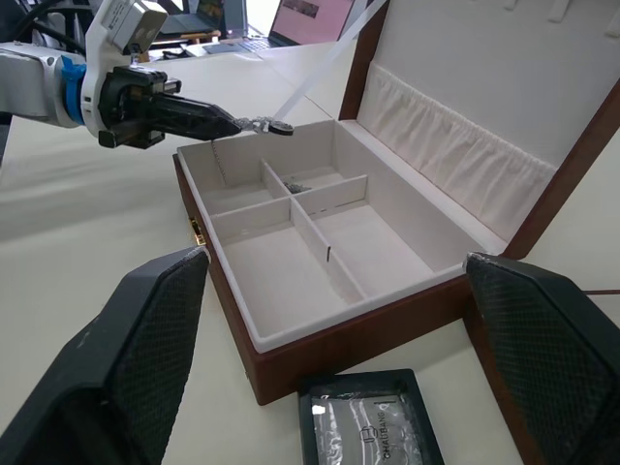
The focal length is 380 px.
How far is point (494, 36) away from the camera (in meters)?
0.244

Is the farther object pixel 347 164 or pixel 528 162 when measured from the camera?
pixel 347 164

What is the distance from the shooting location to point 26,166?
41.2cm

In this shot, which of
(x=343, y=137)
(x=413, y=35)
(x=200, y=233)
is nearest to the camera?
(x=200, y=233)

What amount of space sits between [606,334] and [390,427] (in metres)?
0.176

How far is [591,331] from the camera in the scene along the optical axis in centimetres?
6.3

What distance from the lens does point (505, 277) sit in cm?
8.4

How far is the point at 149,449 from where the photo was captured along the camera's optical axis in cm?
6.6

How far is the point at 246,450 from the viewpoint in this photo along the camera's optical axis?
0.668 ft

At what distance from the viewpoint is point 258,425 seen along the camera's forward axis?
8.41 inches

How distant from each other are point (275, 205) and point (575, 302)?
0.272m

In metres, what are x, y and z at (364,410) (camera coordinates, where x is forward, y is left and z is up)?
(0.220, -0.034, -0.103)

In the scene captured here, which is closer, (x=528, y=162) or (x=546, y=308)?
(x=546, y=308)

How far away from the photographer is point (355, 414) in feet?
0.720

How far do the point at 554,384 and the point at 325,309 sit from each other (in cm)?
20.5

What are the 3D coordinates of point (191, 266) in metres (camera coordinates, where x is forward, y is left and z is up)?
(0.089, 0.027, -0.008)

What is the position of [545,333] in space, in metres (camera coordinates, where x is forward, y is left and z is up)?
(0.070, -0.045, -0.019)

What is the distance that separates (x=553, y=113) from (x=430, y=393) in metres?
0.184

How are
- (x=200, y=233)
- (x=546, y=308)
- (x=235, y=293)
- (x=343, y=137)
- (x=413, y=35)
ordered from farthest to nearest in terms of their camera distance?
(x=343, y=137)
(x=413, y=35)
(x=200, y=233)
(x=235, y=293)
(x=546, y=308)

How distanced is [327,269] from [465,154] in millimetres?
134

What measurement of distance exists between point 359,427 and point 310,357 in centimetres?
4.8

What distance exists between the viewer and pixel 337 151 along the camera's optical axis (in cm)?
39.4

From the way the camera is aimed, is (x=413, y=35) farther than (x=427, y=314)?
Yes
